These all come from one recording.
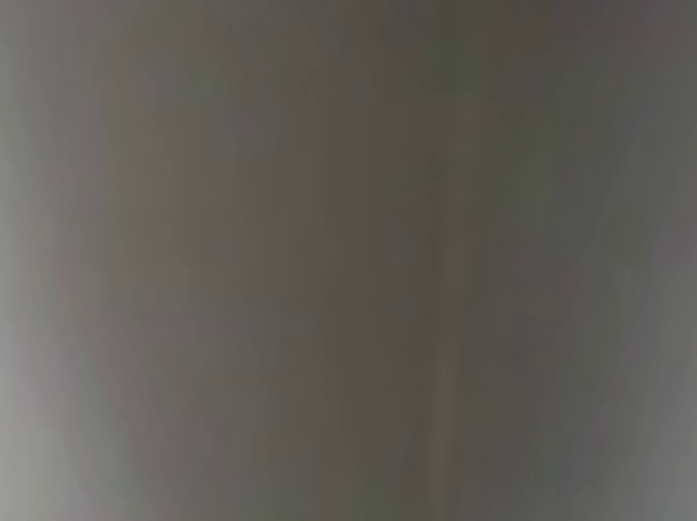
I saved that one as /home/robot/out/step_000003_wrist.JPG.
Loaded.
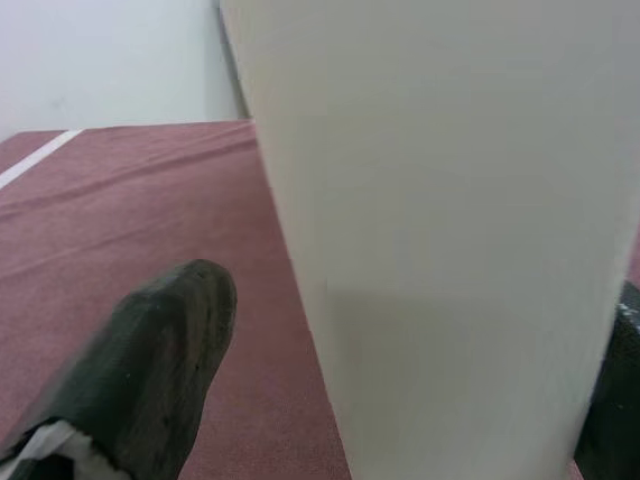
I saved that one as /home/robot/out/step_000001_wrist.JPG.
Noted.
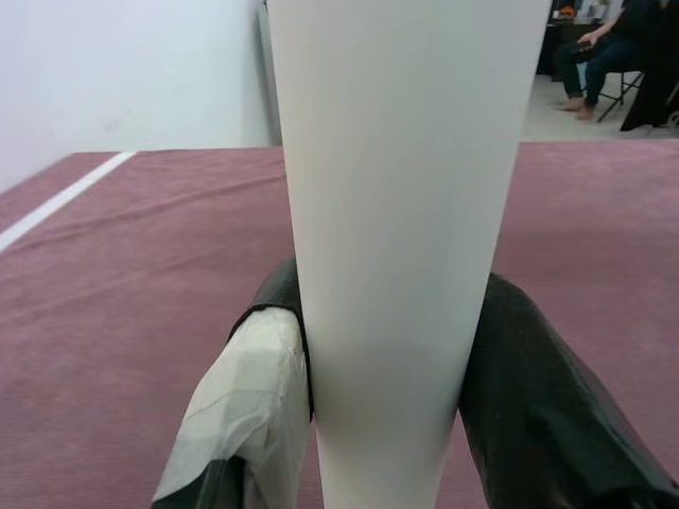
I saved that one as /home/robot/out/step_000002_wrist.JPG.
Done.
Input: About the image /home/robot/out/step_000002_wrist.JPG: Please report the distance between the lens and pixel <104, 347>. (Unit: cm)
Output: 27.8 centimetres
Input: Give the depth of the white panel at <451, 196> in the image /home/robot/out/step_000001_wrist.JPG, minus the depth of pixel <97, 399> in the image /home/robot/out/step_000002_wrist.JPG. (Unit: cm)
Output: -19.2 centimetres
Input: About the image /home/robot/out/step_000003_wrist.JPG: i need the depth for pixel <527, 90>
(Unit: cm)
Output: 4.2 centimetres
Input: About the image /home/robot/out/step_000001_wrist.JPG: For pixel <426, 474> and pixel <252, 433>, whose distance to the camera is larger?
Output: pixel <252, 433>
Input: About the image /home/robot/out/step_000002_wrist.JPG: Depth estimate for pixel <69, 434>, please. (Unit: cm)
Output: 22.3 centimetres
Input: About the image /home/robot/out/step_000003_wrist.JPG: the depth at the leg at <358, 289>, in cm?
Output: 4.5 centimetres
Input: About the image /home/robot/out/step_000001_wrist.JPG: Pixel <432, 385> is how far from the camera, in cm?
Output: 6.3 centimetres
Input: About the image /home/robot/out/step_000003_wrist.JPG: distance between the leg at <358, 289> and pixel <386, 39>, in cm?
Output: 1.1 centimetres
